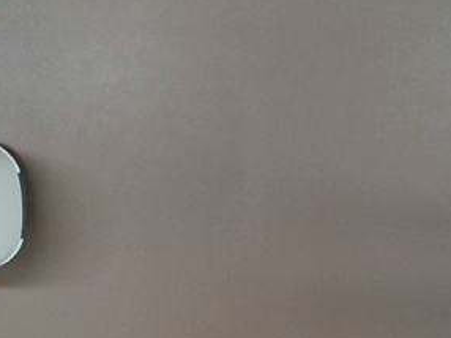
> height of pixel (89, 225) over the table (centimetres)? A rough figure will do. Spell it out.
Zero centimetres
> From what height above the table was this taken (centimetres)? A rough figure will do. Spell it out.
Sixty-four centimetres
